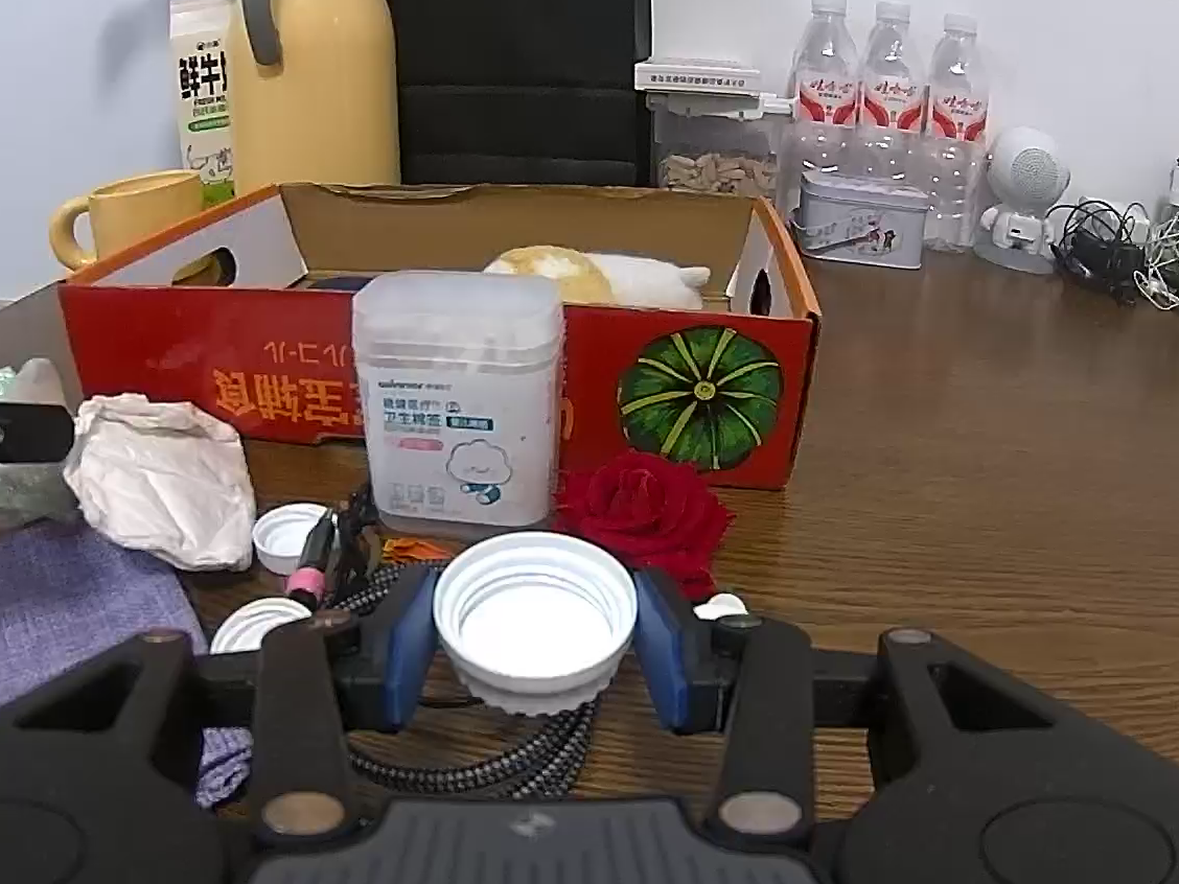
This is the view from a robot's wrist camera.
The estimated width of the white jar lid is 31 mm.
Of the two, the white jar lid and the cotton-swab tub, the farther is the cotton-swab tub.
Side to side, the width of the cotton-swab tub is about 63 mm.
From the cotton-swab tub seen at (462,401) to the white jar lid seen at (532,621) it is 124 mm.
